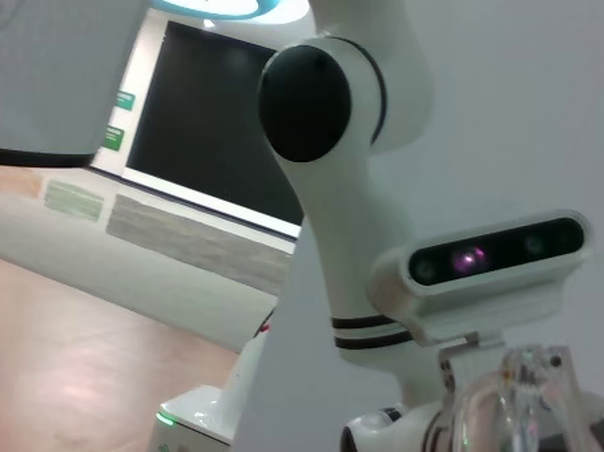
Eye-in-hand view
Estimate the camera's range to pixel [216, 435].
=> 2.05 m.
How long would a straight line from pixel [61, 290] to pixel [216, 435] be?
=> 2.05 m.
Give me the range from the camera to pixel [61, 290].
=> 3.86 m.
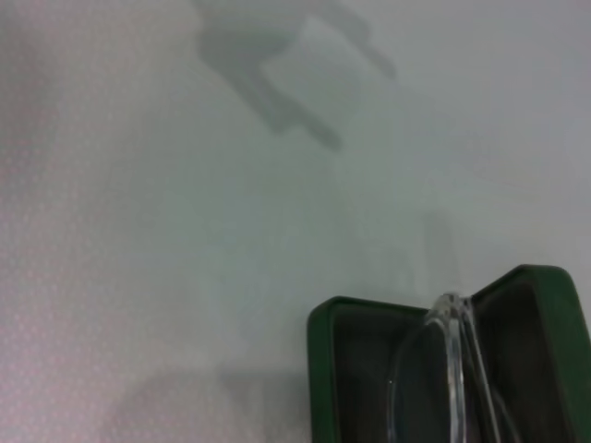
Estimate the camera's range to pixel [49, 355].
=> 0.18 m.
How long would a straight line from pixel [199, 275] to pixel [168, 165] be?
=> 0.05 m.
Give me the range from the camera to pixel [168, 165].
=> 0.23 m.
